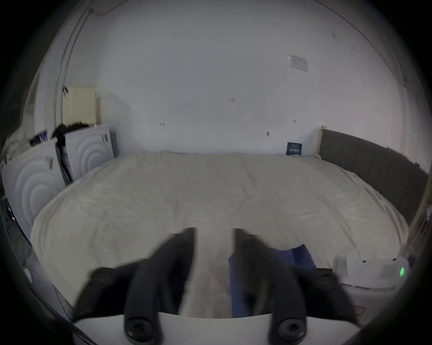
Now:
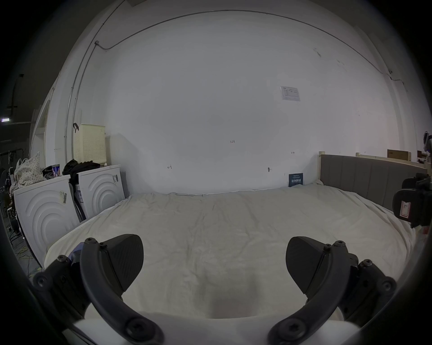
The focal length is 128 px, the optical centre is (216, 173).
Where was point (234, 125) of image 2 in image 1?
[235, 83]
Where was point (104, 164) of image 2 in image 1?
[94, 125]
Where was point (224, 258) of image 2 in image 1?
[217, 217]
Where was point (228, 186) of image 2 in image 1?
[223, 147]
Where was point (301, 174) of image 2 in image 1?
[300, 145]
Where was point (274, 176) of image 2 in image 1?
[272, 142]
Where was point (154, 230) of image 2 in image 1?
[140, 185]
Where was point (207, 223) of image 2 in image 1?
[199, 179]
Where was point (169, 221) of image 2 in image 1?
[158, 176]
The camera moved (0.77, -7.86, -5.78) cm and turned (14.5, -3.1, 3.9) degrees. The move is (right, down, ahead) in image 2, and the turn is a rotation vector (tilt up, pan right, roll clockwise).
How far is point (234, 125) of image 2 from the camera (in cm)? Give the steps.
Match in image 1: (235, 83)
Lens distortion: too large to triangulate
Depth ~ 113.8 cm
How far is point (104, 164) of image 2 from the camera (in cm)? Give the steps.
Match in image 1: (94, 125)
Lens distortion: too large to triangulate
Depth ~ 113.9 cm
